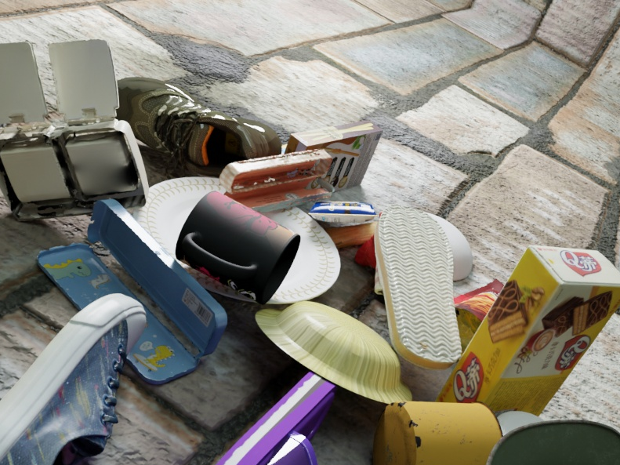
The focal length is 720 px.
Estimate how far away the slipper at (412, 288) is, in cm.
85.2
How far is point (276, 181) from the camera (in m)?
0.90
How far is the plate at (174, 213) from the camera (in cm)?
84.5
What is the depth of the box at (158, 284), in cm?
71.7
